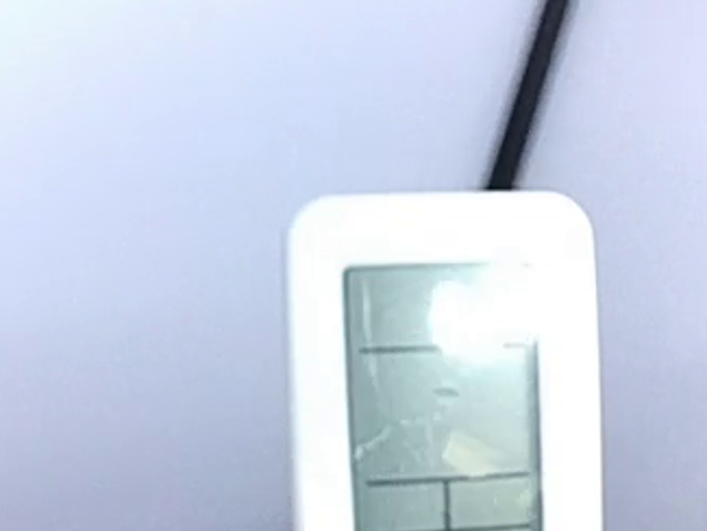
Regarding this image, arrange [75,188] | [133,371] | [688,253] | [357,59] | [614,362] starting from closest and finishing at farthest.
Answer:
[75,188]
[133,371]
[357,59]
[688,253]
[614,362]

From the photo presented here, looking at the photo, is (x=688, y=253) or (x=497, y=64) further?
(x=497, y=64)

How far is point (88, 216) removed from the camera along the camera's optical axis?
0.537m

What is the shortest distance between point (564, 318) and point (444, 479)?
2.2cm

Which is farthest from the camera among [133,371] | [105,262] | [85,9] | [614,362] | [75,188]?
[614,362]

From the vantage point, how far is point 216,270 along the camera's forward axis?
64.5cm

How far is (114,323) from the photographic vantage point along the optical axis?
0.586 metres

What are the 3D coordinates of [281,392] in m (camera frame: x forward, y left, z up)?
(0.758, 0.075, -0.130)

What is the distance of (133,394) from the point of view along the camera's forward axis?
623 millimetres

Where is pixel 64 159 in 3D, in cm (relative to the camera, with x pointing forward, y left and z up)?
(50.7, 20.8, 7.6)

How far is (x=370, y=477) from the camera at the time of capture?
0.078 metres

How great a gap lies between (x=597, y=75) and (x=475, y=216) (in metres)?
0.808

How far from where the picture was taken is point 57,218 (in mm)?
520

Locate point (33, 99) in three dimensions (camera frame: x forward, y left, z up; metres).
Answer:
(0.474, 0.220, 0.114)

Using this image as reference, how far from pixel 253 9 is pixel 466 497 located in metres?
0.554

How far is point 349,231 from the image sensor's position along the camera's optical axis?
8.0 centimetres

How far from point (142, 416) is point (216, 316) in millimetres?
111

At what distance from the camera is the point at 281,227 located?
0.682m

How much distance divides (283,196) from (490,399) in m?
0.600

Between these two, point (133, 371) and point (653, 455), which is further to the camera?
point (653, 455)

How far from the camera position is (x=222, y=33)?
22.16 inches

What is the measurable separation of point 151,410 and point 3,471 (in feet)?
0.480

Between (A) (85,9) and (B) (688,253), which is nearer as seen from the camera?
(A) (85,9)
